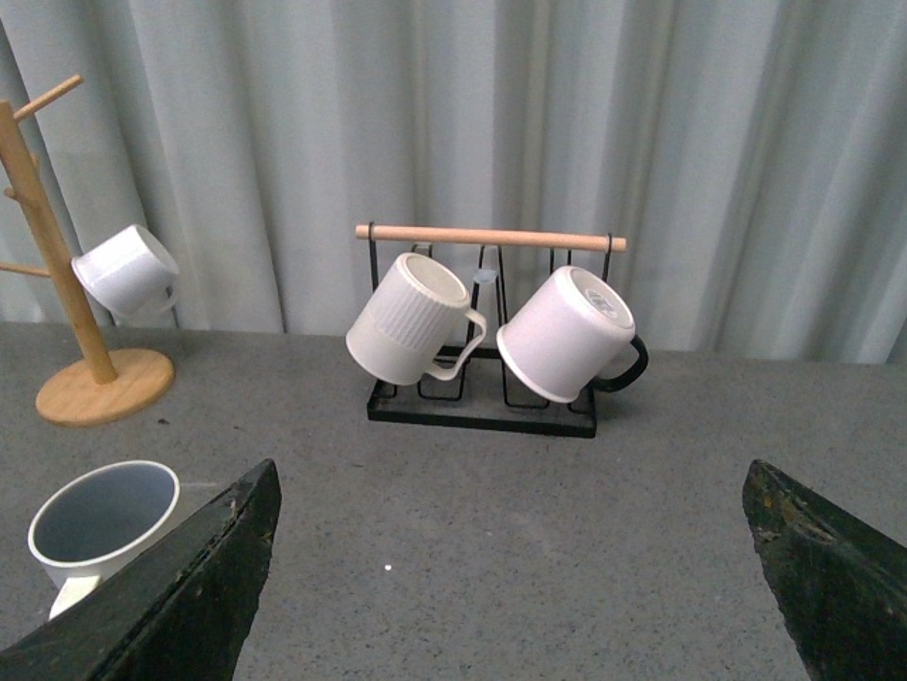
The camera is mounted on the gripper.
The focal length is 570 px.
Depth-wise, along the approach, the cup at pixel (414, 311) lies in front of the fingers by 13.9 inches.
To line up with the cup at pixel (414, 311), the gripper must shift left.
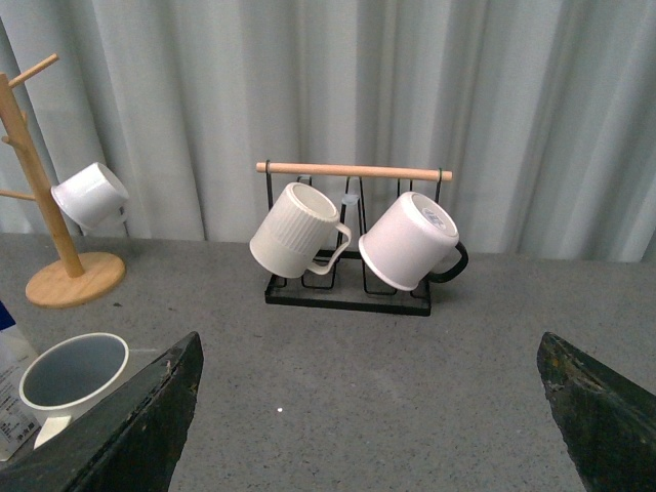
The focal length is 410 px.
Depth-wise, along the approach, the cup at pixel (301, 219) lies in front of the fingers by 13.9 inches.
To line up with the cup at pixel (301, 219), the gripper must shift left.
